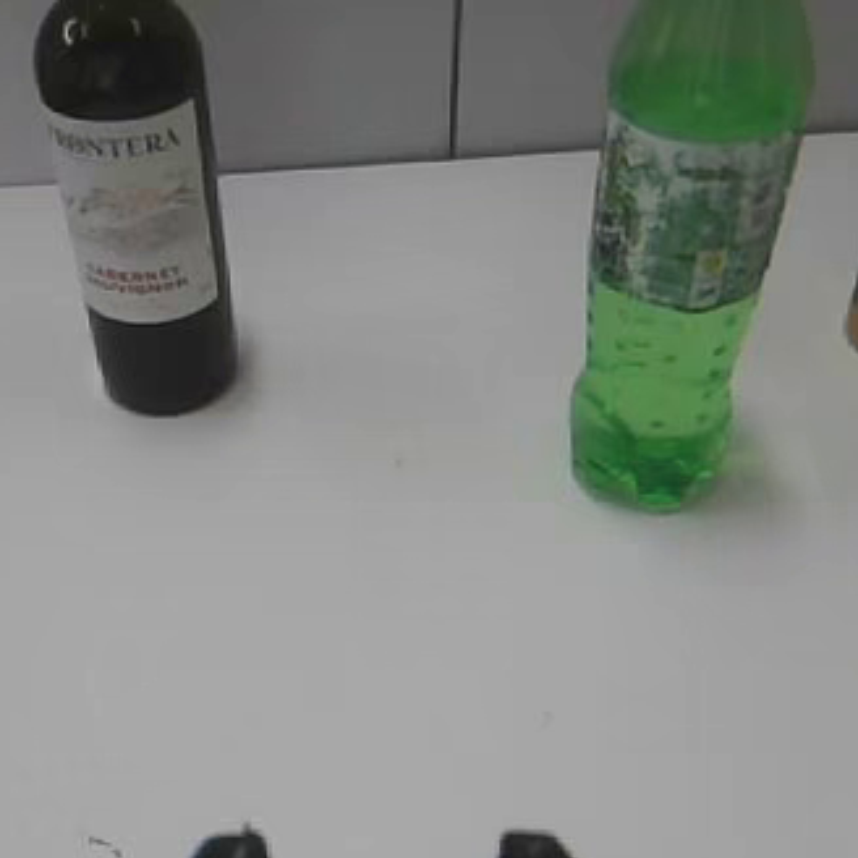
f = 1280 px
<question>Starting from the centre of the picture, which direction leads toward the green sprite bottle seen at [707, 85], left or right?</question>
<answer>right</answer>
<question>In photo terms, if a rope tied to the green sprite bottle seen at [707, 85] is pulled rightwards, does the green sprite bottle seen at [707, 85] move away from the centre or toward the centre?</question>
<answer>away from the centre</answer>
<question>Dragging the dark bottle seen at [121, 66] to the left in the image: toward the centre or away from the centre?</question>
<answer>away from the centre</answer>
